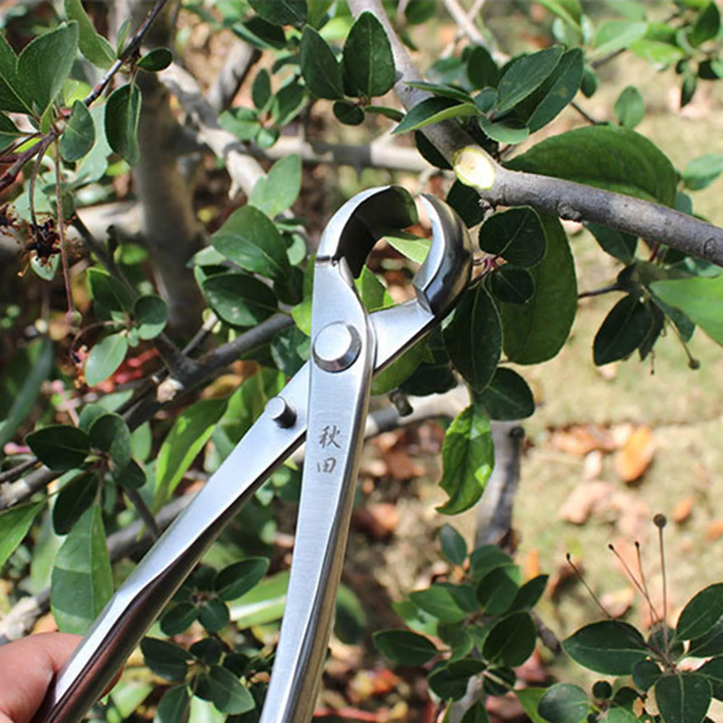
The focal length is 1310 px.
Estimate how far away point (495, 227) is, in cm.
39.8
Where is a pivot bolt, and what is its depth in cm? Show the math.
Position in the image: (337, 346)
Endpoints: (321, 367), (352, 326)
Span in the image = sqrt((352 - 321)^2 + (367 - 326)^2) = 51 px
Physical span ≈ 1.6 cm
Distance from the camera = focal length * physical span / span in the image = 1310 * 1.6 / 51 = 41.1 cm
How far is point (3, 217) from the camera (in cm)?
42.3
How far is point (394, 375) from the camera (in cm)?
41.9
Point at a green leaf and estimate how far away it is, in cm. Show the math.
Position in the image: (604, 162)
Endpoints: (512, 159), (676, 175)
Span in the image = sqrt((676 - 512)^2 + (175 - 159)^2) = 165 px
Physical span ≈ 5.2 cm
Distance from the camera = focal length * physical span / span in the image = 1310 * 5.2 / 165 = 41.3 cm
